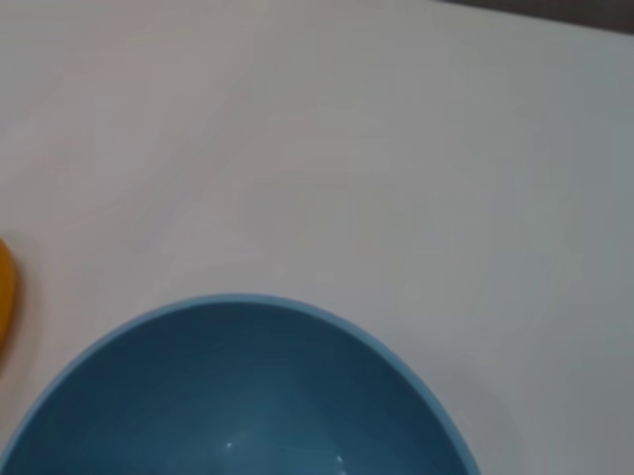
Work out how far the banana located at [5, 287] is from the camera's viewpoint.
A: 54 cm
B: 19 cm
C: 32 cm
C
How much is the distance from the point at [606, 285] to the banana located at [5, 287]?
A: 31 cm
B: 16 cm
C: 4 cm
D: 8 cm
A
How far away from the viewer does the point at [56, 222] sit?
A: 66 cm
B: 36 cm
B
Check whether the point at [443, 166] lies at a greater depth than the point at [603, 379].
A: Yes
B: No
A
